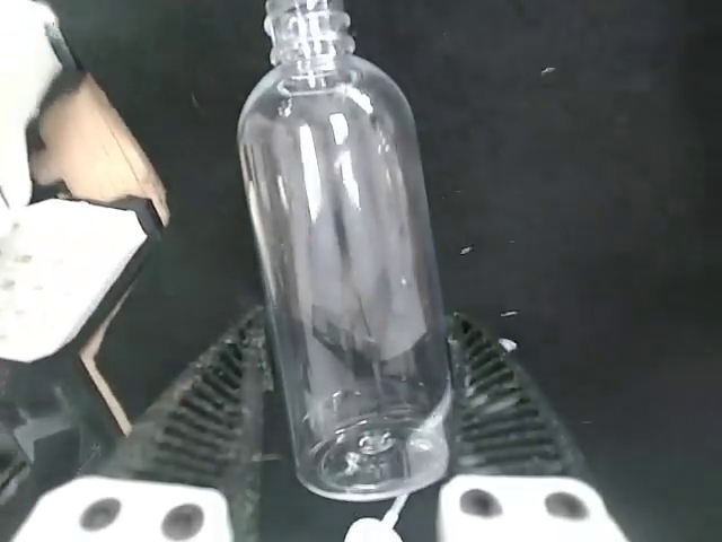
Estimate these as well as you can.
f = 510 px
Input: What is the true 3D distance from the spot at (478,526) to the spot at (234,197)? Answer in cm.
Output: 12.4
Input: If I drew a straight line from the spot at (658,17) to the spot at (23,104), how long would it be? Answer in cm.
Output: 17.9
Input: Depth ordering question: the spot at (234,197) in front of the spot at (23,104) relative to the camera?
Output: no
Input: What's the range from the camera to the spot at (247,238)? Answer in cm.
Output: 16.9
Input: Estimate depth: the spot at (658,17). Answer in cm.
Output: 14.7
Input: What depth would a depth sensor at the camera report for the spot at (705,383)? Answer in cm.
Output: 17.9
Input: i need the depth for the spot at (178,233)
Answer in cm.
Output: 17.0
